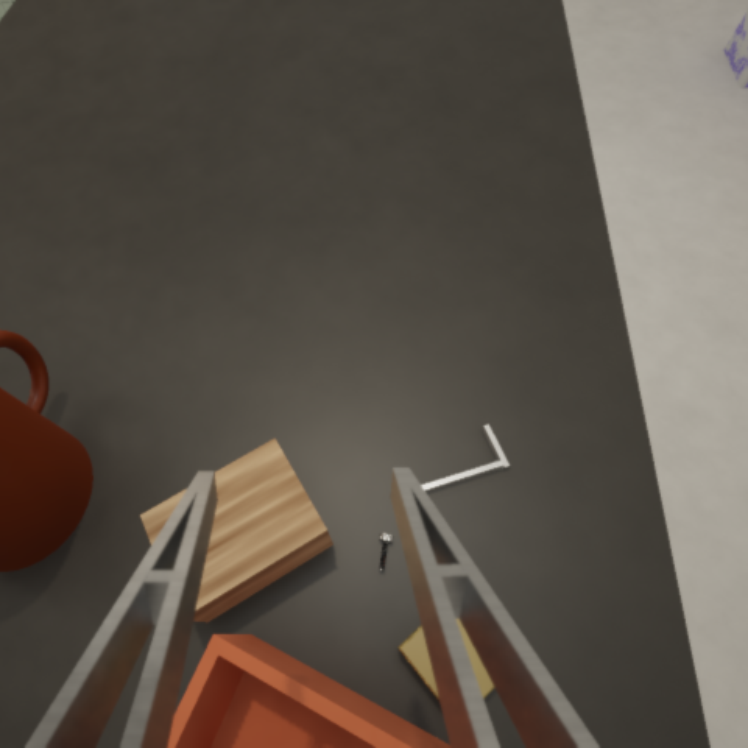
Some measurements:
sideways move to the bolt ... 43 millimetres to the right
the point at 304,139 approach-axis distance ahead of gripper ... 389 millimetres
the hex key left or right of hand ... Right
